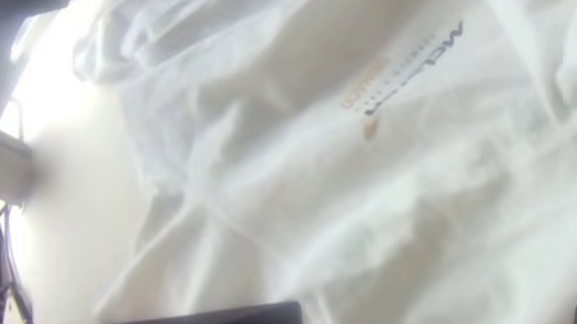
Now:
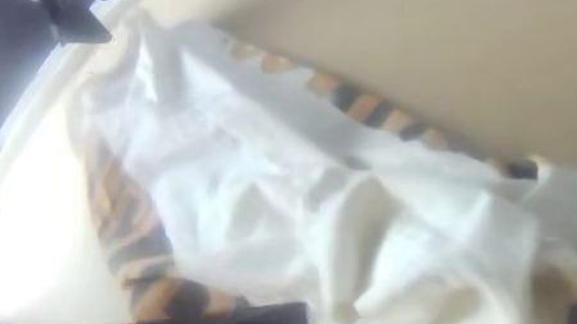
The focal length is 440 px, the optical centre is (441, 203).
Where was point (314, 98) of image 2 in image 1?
out of view
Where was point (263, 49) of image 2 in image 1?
out of view
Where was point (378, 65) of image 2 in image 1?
out of view
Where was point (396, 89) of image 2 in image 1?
out of view
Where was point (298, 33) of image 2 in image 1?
out of view
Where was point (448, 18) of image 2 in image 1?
out of view
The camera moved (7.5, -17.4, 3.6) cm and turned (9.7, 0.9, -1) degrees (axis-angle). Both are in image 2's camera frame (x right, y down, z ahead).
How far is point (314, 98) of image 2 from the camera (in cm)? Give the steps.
Match in image 1: out of view, so can't triangulate
Estimated depth ≈ 30.3 cm
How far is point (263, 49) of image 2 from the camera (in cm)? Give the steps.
Match in image 1: out of view, so can't triangulate
Estimated depth ≈ 36.4 cm
